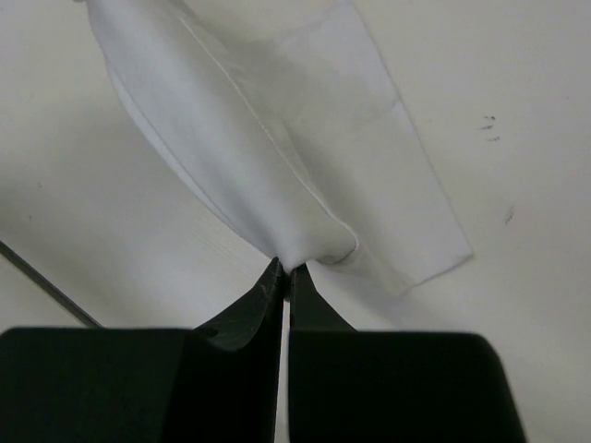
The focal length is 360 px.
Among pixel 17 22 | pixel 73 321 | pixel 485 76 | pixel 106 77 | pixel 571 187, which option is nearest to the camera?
pixel 571 187

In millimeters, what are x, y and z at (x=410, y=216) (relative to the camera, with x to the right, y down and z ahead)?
(105, -2, 357)

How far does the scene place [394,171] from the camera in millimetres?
366

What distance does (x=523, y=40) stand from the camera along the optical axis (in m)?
0.364

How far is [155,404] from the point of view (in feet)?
0.099

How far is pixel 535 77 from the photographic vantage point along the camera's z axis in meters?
0.357

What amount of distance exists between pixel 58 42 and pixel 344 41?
14.58 inches

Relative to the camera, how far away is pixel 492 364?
0.033m

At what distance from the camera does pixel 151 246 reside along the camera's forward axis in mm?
404

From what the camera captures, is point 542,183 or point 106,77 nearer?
point 542,183

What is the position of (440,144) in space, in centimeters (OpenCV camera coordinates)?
(13.8, -7.5, 36.3)

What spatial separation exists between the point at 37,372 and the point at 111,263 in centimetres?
42.8

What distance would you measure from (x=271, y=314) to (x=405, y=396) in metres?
0.061

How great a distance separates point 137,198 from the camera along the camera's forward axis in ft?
1.361

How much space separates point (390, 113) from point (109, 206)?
333 mm

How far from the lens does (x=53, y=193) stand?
436 mm

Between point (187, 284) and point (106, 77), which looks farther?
point (106, 77)
